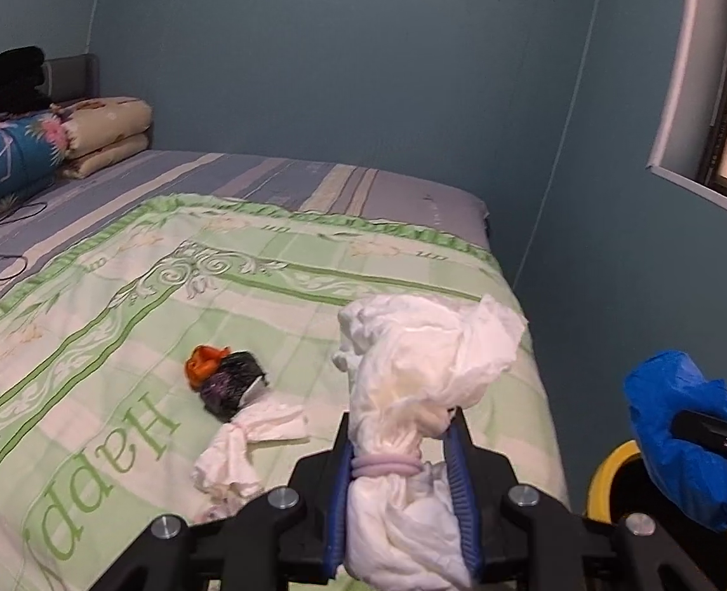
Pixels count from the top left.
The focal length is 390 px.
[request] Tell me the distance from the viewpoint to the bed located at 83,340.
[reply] around 47.3 centimeters
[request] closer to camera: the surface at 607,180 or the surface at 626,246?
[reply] the surface at 626,246
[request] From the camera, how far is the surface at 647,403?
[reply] around 18.3 centimeters
